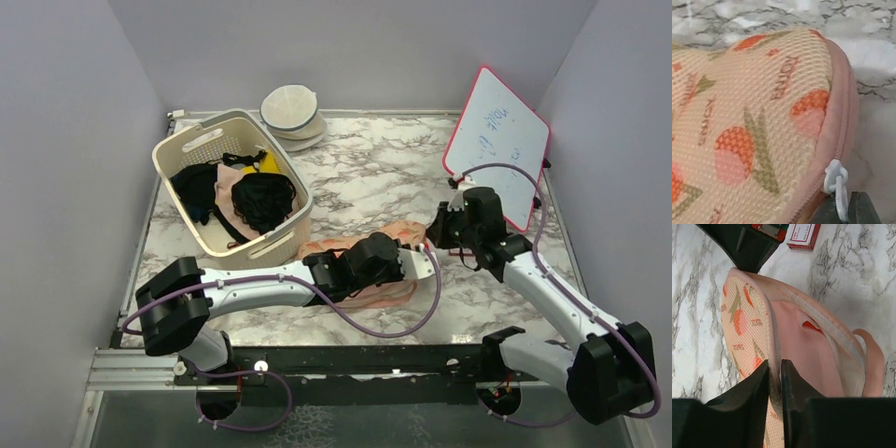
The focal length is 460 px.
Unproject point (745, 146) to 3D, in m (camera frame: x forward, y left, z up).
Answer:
(0.171, 0.013, -0.013)

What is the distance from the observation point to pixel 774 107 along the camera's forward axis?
169 millimetres

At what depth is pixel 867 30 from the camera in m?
0.263

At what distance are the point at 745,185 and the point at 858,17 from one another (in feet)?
0.467

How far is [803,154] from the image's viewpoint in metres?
0.150

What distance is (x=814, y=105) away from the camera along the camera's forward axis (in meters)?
0.156

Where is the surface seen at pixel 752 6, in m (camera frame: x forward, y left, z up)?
(0.302, 0.019, 0.066)

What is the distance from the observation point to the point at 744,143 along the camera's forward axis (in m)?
0.172

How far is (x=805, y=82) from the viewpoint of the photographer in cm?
16.5

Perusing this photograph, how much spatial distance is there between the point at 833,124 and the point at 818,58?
0.033m

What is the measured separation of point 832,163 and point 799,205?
1.9 cm

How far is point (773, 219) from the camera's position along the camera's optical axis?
151mm

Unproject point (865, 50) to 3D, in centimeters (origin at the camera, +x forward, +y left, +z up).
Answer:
(26.3, -4.7, 3.6)

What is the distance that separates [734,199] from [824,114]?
4.6 centimetres

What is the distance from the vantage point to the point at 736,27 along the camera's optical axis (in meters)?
0.306

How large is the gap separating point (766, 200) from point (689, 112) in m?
0.071

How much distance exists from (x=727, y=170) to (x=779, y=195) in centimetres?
3.1

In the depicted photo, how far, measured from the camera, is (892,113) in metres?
0.253
